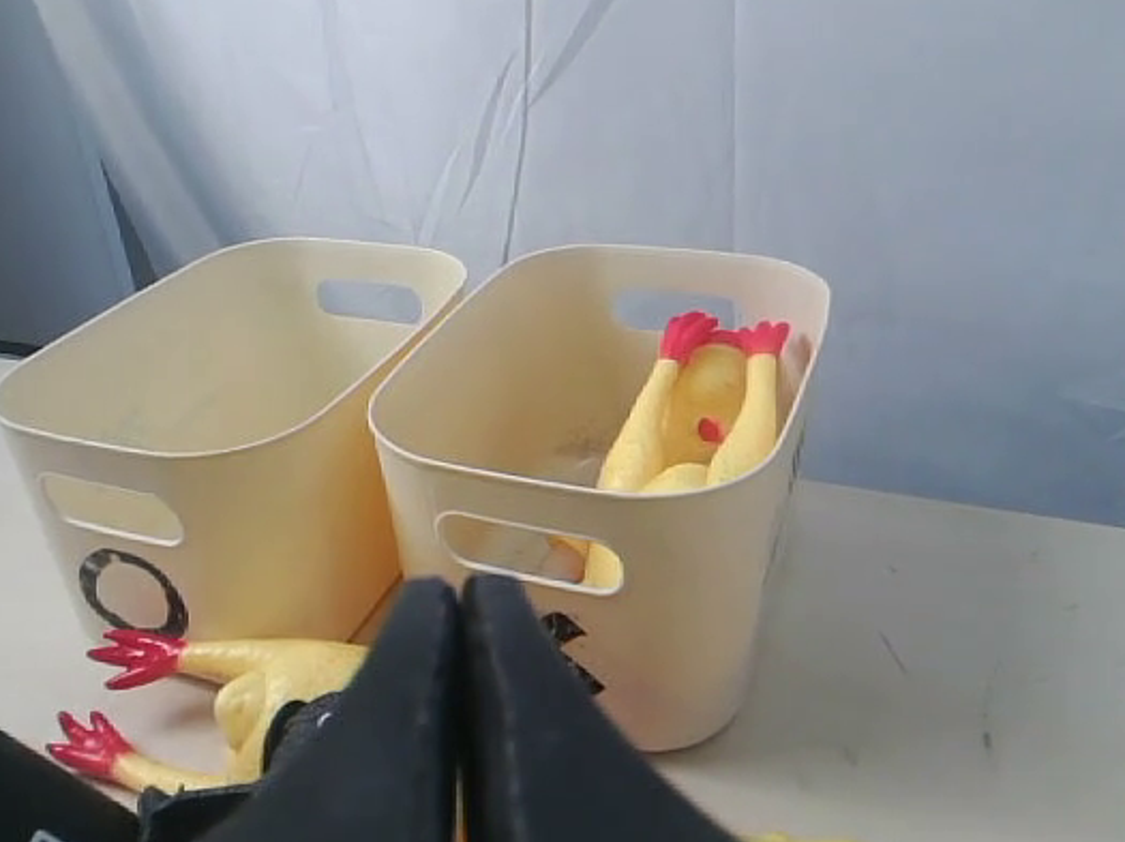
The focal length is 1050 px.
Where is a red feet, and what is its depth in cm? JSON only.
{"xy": [146, 656], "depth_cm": 48.8}
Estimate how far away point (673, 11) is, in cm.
64.7
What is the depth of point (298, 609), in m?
0.49
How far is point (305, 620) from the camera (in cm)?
49.5
